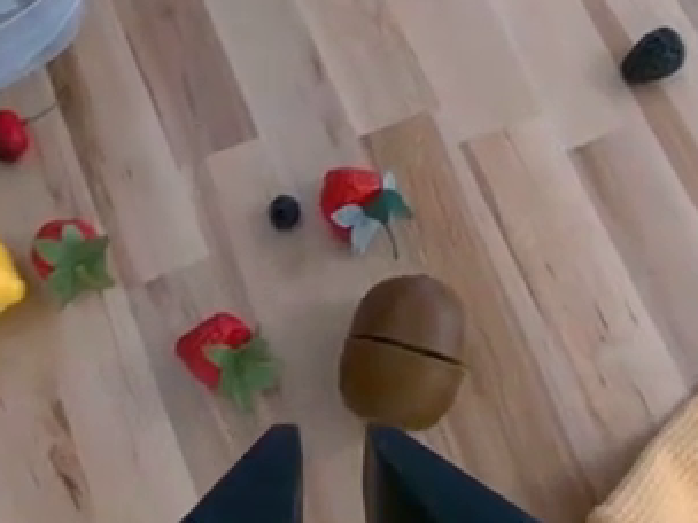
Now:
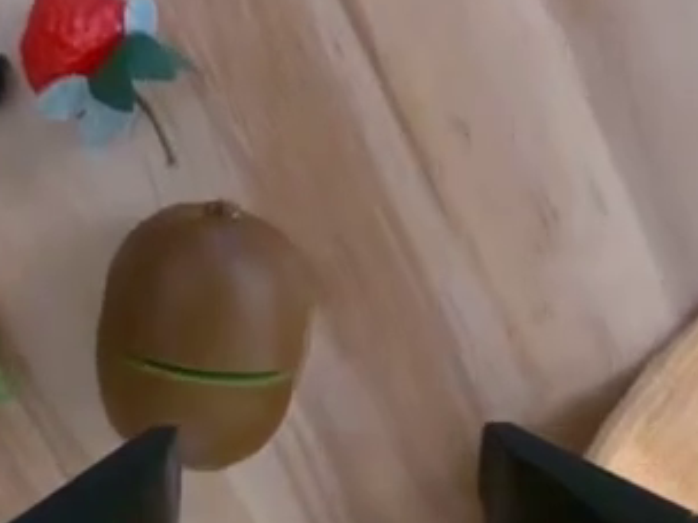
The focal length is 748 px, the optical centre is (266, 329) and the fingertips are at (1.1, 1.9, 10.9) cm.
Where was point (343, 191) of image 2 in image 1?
[481, 296]
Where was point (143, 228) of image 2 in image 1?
[377, 287]
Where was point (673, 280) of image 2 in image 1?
[683, 368]
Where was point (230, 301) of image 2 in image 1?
[436, 315]
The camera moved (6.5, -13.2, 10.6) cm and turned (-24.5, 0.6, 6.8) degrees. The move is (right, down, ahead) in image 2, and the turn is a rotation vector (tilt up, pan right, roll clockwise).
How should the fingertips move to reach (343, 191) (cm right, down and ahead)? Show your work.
Match in image 1: (481, 296)
Lens distortion: small
Without the rotation = (481, 296) rotated by (24.5, -0.6, -6.8) degrees = (473, -81)
Disparity in y = -81 - 191 = -272 px
Pixels from centre = -81 - 329 = -410 px
Depth = (focal length * move down - pixels from centre * move ahead) / disparity = (748 * (-13.2) - (-410) * 10.6) / (-272) = (-9873.6 - (-4346)) / (-272) = -5527.6 / (-272) = 20.3 cm
Right of the camera = (x - centre x) * depth / focal length = (343 - 266) * 20.3 / 748 = 2.1 cm
Down from the camera = (y - centre y) * depth / focal length = (191 - 329) * 20.3 / 748 = -3.7 cm
Offset = (right, down, depth) - fingertips = (2.1, -3.7, 20.3) - (1.1, 1.9, 10.9) = (1.0, -5.6, 9.4) cm
If I closed now, would that point be between the fingertips? no
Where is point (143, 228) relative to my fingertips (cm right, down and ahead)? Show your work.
Match in image 1: (377, 287)
Lens distortion: small
Without the rotation = (377, 287) rotated by (24.5, -0.6, -6.8) degrees = (356, -78)
Disparity in y = -78 - 228 = -306 px
Pixels from centre = -78 - 329 = -407 px
Depth = (focal length * move down - pixels from centre * move ahead) / disparity = (748 * (-13.2) - (-407) * 10.6) / (-306) = (-9873.6 - (-4314.2)) / (-306) = -5559.4 / (-306) = 18.2 cm
Right of the camera = (x - centre x) * depth / focal length = (143 - 266) * 18.2 / 748 = -3.0 cm
Down from the camera = (y - centre y) * depth / focal length = (228 - 329) * 18.2 / 748 = -2.5 cm
Offset = (right, down, depth) - fingertips = (-3.0, -2.5, 18.2) - (1.1, 1.9, 10.9) = (-4.1, -4.4, 7.3) cm
If I closed now, would that point be between the fingertips? no
